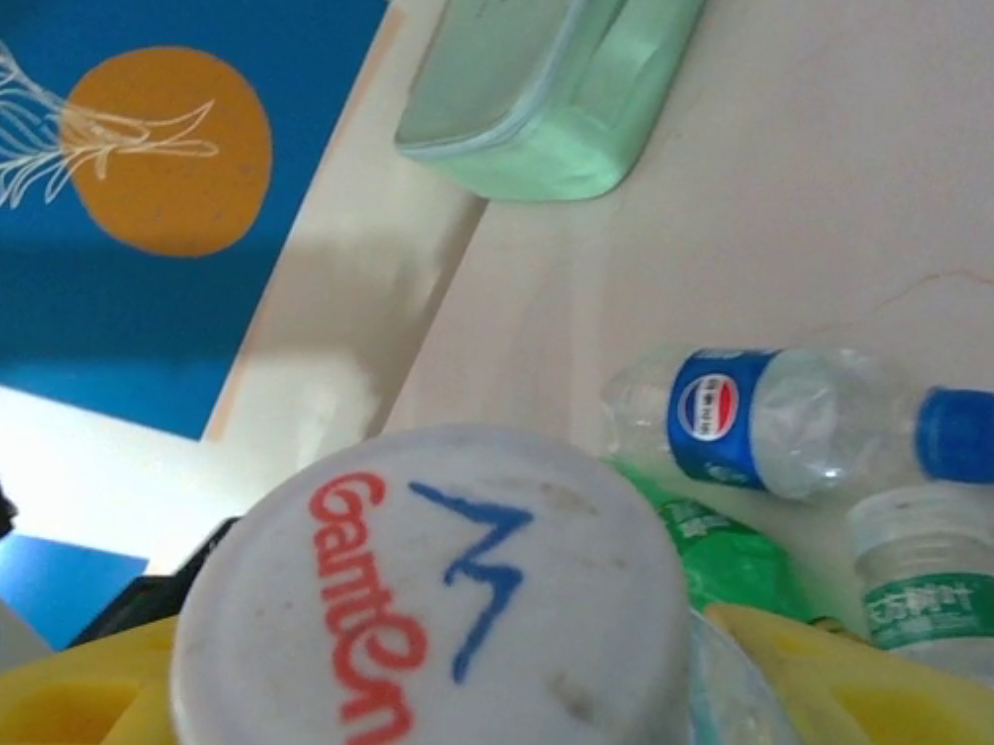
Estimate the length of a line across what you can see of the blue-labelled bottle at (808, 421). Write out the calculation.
True size ≈ 5.4 cm
Opposite edges: (808, 348), (808, 498)
Apparent size = 498 - 348 = 150 px
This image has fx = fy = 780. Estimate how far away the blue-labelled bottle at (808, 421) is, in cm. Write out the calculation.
Depth = focal length × true size / apparent size = 780 × 5.4 / 150 = 28.1 cm
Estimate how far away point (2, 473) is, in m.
0.627
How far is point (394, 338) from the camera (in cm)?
73.1
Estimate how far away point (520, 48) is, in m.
0.481
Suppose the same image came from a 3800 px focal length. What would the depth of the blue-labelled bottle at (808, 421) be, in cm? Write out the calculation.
Depth = focal length × true size / apparent size = 3800 × 5.4 / 150 = 136.8 cm
